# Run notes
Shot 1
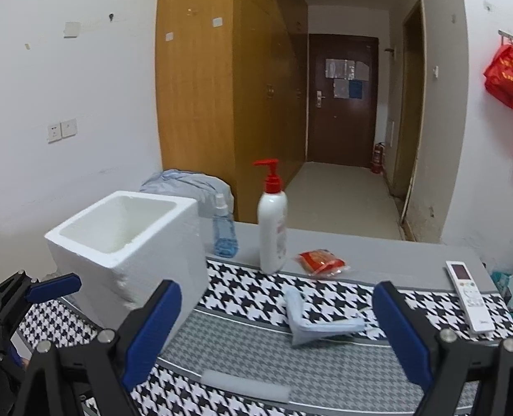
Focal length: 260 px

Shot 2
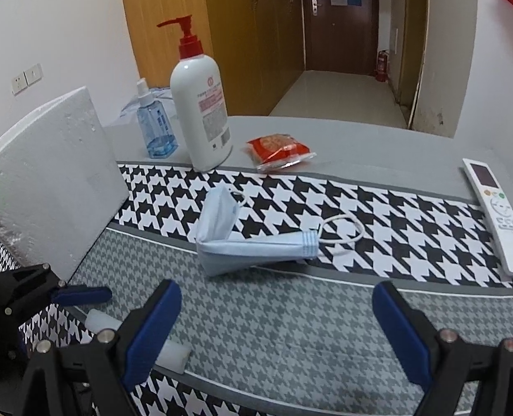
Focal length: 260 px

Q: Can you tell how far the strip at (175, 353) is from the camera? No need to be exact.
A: approx. 16 cm
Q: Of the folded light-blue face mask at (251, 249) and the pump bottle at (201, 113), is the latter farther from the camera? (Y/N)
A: Y
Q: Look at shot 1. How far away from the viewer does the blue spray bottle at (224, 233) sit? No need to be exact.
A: approx. 48 cm
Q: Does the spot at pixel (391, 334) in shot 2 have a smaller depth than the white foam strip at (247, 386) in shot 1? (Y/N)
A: Y
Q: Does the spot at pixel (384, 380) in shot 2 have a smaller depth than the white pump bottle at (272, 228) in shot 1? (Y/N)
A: Y
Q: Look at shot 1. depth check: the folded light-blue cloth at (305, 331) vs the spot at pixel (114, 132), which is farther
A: the spot at pixel (114, 132)
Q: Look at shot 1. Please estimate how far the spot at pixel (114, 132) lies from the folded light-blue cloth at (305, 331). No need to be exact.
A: approx. 146 cm
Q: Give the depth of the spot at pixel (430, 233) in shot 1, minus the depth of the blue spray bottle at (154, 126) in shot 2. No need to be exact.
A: 97 cm
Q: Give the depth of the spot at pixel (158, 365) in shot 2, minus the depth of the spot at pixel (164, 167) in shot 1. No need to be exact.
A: -160 cm
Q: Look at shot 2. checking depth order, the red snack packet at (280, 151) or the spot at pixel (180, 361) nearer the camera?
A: the spot at pixel (180, 361)
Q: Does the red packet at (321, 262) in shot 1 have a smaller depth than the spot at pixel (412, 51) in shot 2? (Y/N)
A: Y
